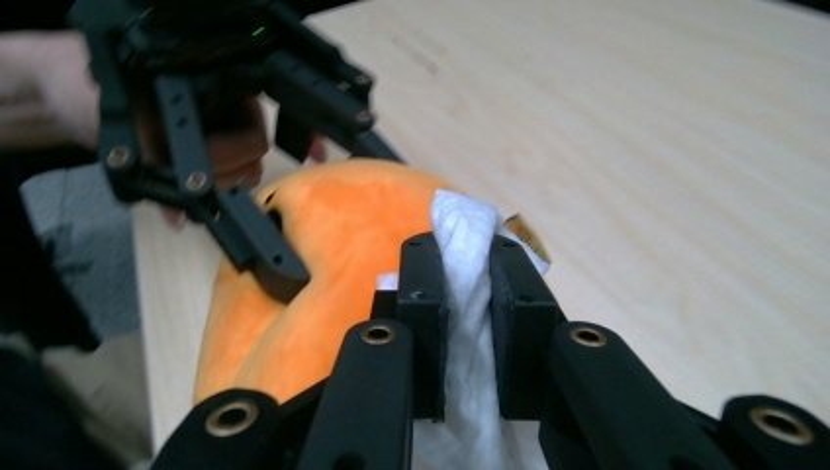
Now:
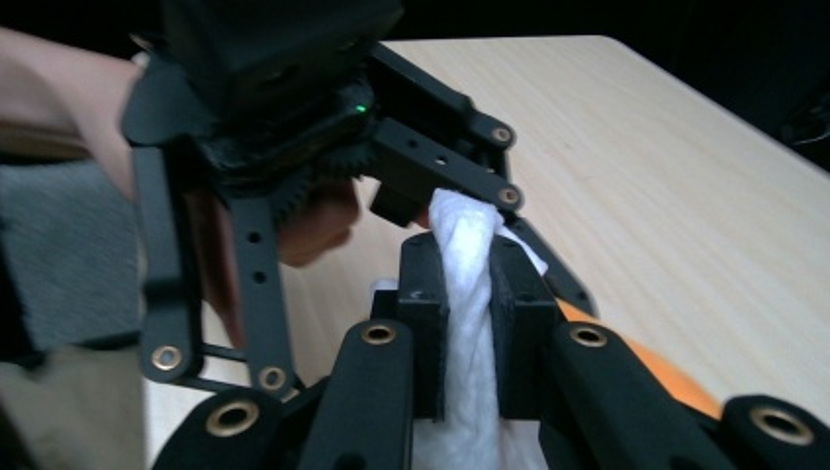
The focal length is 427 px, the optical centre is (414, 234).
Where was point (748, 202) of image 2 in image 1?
[731, 66]
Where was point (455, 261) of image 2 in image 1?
moved
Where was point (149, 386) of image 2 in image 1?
[146, 326]
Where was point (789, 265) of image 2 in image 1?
[776, 117]
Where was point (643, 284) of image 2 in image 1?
[605, 166]
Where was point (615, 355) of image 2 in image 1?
on the gripper
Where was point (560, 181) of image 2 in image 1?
[520, 90]
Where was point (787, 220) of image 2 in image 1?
[777, 74]
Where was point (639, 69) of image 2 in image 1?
out of view
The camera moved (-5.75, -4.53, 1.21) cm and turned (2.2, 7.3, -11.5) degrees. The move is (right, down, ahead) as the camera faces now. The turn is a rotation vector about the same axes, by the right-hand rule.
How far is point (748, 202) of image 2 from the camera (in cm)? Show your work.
Same point in image 1: (731, 66)
Lens distortion: small
With the camera's turn undone = (731, 66) rotated by (-2.2, -7.3, 11.5) degrees = (673, 152)
Shift in x = 673 - 748 = -75 px
Pixels from centre = 673 - 414 = 259 px
Depth = (focal length * move right - pixels from centre * move ahead) / shift = (427 * (-5.75) - 259 * 1.21) / (-75) = (-2455.25 - 313.39) / (-75) = -2768.64 / (-75) = 36.9 cm
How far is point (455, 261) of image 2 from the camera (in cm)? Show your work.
Same point in image 1: it moved, so can't triangulate
Depth ~ 9.3 cm
